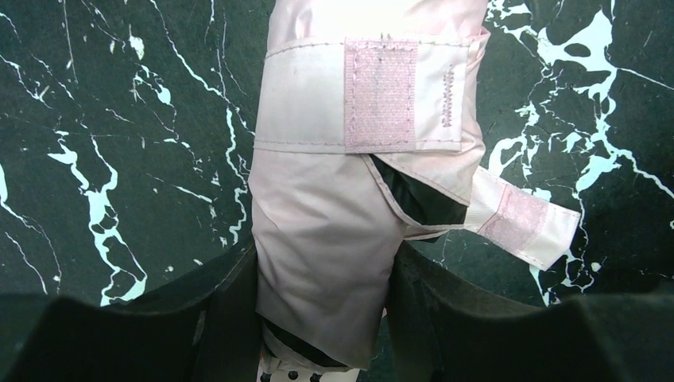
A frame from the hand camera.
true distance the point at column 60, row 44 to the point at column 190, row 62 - 5.7 cm
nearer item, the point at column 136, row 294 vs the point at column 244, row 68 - The point at column 244, row 68
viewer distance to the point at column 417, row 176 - 9.7 cm
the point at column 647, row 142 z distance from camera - 14.0 cm
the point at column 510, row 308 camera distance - 6.7 cm
